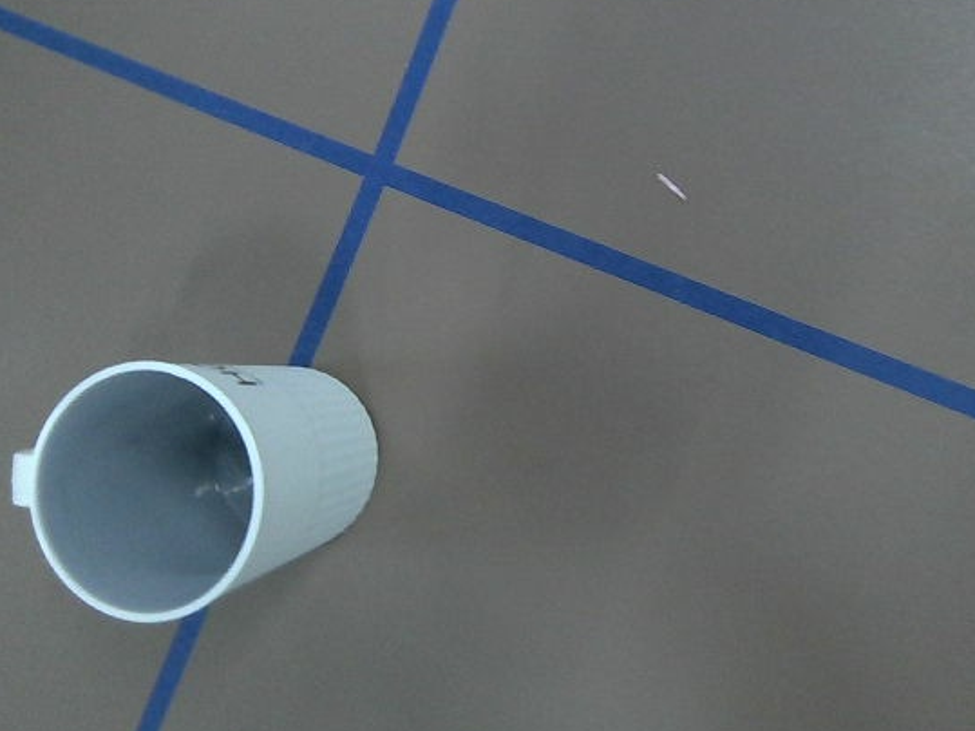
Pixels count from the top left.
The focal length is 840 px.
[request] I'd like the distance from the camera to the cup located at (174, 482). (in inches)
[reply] 13.2 inches.
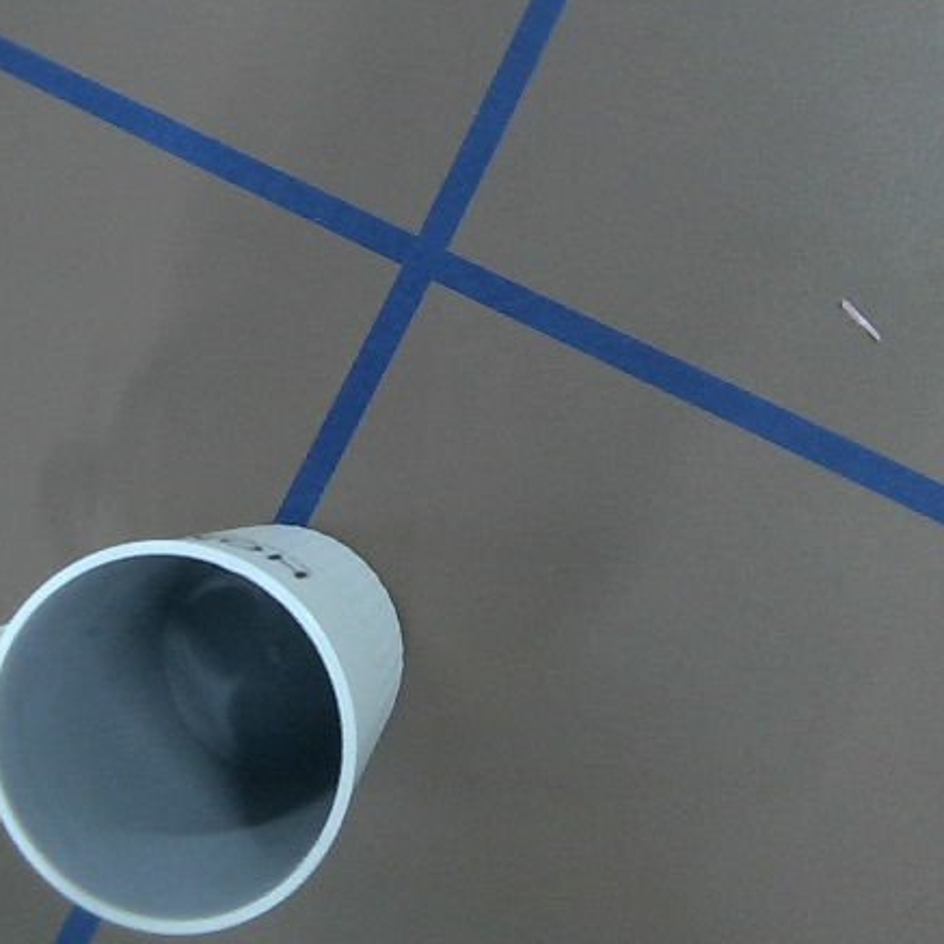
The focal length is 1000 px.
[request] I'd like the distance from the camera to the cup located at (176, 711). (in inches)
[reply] 11.8 inches.
